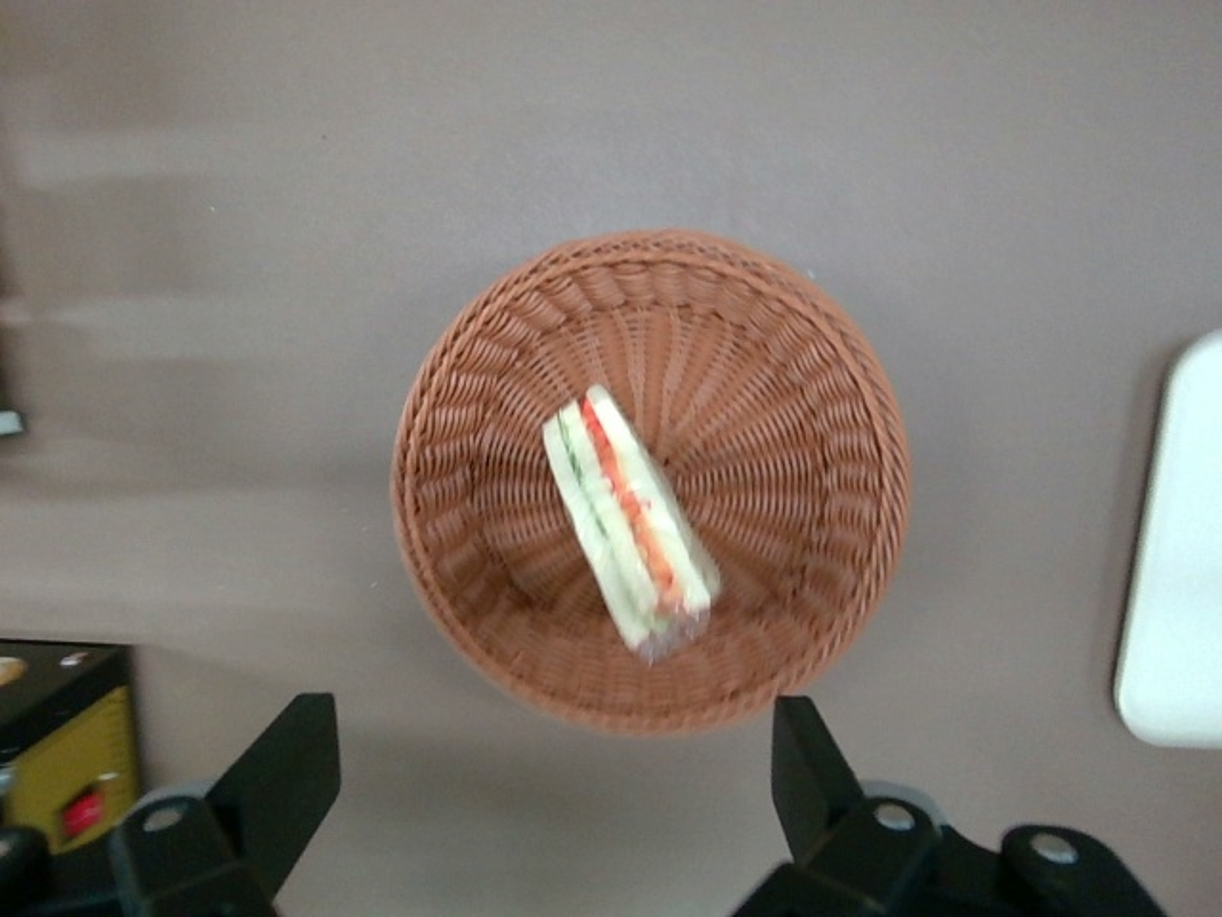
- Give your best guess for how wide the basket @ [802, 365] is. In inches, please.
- Maybe 11.5in.
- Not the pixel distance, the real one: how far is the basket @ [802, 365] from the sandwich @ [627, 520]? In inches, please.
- roughly 5.7in
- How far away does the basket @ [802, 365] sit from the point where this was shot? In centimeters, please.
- About 43.4cm.
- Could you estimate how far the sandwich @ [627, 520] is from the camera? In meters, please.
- I'd estimate 0.384m.
